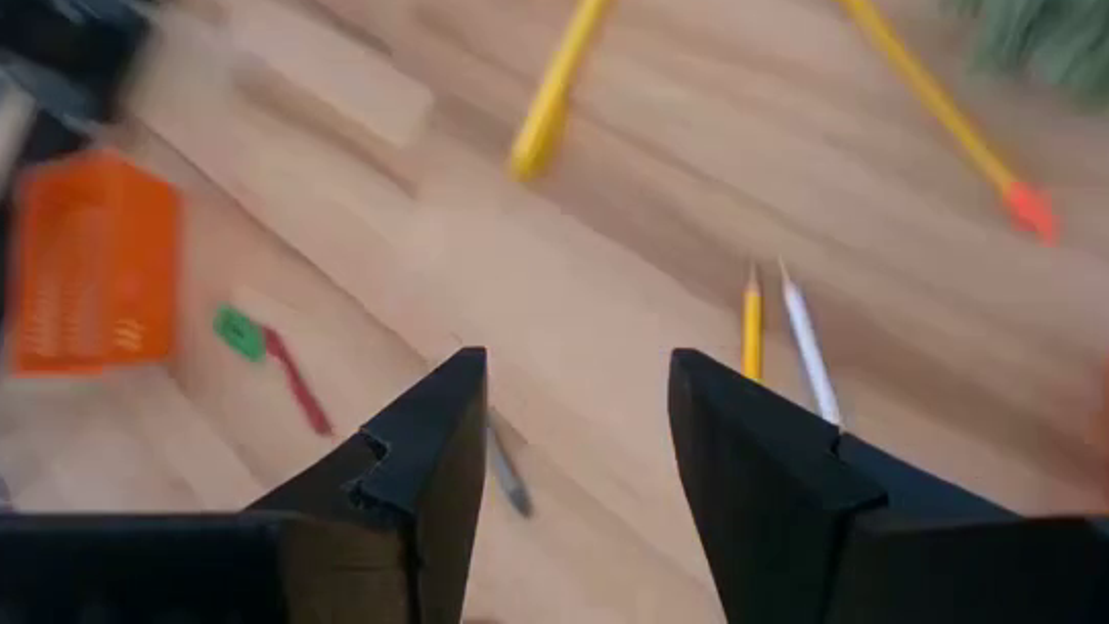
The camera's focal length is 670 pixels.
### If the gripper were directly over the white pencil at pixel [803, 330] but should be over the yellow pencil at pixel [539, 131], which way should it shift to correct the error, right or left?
Left.

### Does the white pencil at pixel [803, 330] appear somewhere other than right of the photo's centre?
No.

